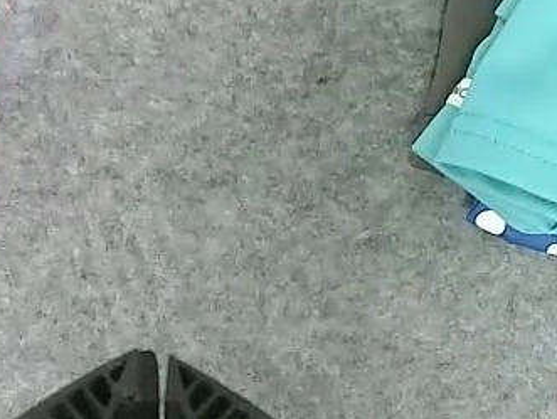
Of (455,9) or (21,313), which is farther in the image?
(455,9)

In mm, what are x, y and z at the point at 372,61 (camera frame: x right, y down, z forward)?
(34, -54, 286)

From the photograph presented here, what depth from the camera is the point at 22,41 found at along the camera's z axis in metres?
0.269

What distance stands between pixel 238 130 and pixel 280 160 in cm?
1.9

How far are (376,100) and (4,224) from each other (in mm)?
142

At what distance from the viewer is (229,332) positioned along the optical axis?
0.267 metres

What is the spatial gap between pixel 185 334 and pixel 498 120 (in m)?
0.125

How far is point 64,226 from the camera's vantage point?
26.4cm

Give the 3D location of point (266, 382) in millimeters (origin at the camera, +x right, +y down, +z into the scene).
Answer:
(-4, 61, 265)

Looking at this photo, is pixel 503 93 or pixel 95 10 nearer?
pixel 503 93

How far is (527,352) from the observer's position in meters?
0.282

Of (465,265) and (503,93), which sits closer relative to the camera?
(503,93)

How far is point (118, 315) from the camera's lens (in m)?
0.263

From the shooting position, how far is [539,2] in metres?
0.245

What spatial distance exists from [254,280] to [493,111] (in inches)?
3.81

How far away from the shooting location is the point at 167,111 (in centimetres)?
27.3

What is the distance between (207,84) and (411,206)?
0.086 m

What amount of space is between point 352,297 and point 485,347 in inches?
2.02

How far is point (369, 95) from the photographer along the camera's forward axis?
285 mm

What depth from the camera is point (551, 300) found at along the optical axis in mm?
286

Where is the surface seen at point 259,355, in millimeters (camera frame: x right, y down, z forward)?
(-6, 52, 267)
